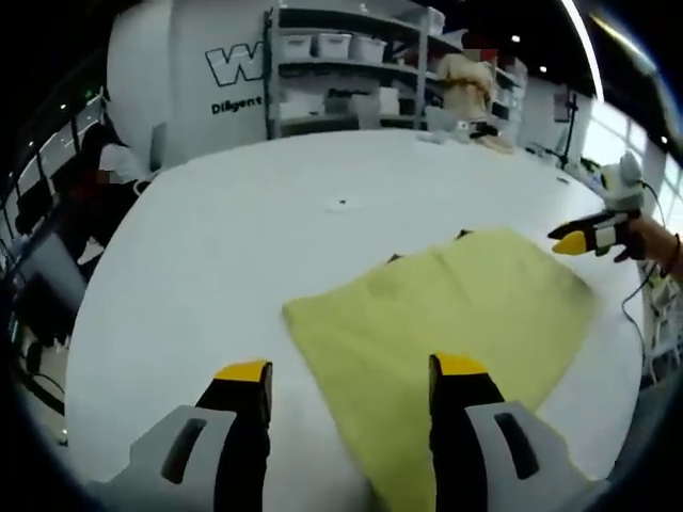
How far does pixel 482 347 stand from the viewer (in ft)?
0.540

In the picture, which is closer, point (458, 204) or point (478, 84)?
point (458, 204)

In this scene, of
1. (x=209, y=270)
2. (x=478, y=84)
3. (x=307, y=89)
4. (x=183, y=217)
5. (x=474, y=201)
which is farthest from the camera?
(x=307, y=89)

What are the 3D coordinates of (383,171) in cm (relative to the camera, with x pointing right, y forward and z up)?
(8.3, 47.3, 18.7)

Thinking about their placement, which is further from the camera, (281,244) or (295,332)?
(281,244)

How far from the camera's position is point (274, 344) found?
173 mm

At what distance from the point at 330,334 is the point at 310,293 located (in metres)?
0.050

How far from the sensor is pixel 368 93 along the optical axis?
2.274 meters

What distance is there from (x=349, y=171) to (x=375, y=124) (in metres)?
1.654

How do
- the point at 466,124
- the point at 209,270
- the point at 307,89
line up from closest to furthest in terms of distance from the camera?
the point at 209,270, the point at 466,124, the point at 307,89

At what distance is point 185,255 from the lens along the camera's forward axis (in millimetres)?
254

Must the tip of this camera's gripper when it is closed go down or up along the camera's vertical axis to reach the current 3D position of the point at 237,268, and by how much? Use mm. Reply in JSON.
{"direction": "up", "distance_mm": 36}

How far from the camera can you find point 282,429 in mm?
119

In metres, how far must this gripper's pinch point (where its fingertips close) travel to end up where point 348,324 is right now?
0.064

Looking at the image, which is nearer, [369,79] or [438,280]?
[438,280]

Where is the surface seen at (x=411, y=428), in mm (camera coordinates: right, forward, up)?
(46, 119, -120)

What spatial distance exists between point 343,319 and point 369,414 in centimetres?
8.5

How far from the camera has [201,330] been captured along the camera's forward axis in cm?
17.5

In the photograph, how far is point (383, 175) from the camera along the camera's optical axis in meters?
0.453

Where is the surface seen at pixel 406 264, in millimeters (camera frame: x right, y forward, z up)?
(66, 245, -9)

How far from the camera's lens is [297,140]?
0.721 meters

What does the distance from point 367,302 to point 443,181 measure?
375 millimetres

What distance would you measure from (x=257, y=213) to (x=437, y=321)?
0.950ft

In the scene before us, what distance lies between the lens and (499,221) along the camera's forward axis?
1.104ft

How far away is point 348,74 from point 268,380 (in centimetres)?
291.0

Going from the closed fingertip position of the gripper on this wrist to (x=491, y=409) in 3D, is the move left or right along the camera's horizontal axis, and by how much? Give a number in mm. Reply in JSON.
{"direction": "right", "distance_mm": 53}

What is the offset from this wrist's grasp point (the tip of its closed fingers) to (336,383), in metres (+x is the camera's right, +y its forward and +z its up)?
(-0.004, 0.023, -0.043)
